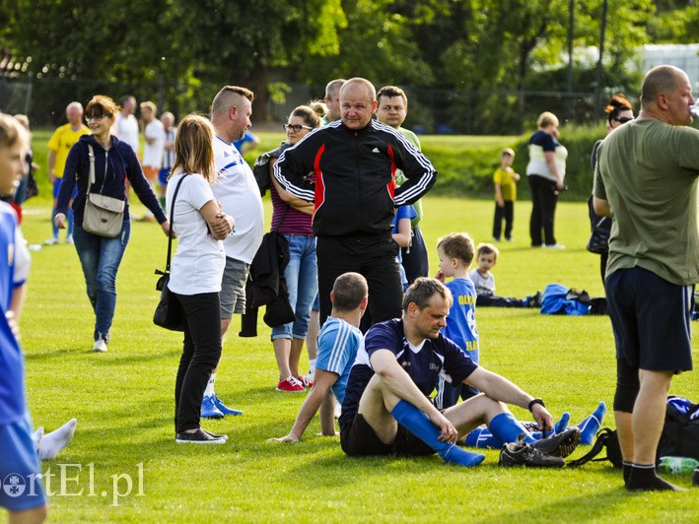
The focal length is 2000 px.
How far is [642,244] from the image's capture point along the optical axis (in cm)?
996

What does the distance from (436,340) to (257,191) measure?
2491 millimetres

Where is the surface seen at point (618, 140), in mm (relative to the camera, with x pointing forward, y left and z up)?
(10106, -1359, 615)

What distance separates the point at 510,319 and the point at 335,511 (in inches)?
521

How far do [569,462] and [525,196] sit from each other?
52.1 metres

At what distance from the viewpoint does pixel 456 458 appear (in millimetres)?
11162

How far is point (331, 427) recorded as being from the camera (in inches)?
500

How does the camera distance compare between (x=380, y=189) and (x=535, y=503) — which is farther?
(x=380, y=189)

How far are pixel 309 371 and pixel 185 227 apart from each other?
4560 millimetres

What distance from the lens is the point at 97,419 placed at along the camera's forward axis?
13442 mm

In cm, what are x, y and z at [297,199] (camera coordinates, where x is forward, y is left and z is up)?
(1497, 39, 47)

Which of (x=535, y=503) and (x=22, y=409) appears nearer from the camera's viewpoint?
(x=22, y=409)

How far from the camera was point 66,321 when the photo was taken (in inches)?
846

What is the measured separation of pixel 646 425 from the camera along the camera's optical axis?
982 centimetres

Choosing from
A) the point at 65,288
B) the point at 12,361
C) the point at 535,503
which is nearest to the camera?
the point at 12,361

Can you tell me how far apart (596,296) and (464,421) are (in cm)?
1260

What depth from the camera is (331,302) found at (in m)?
12.8

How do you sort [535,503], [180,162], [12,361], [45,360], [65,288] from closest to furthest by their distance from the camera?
1. [12,361]
2. [535,503]
3. [180,162]
4. [45,360]
5. [65,288]

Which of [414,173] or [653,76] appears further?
[414,173]

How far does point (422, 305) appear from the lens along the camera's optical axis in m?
11.2

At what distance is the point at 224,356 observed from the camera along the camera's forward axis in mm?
18134

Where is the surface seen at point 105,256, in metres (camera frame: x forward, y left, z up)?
(17.84, 2.17, 0.05)

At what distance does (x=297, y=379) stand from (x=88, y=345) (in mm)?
4102
